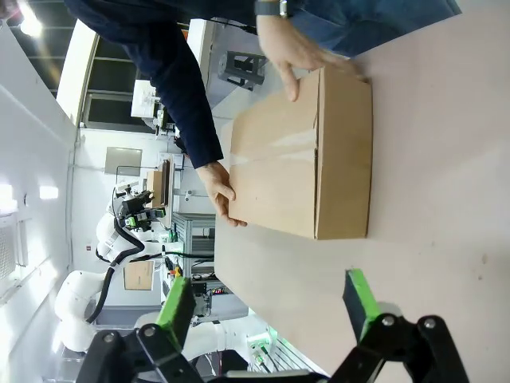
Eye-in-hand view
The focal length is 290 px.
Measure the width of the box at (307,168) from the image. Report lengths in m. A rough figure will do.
0.23
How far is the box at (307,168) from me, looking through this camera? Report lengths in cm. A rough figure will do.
39
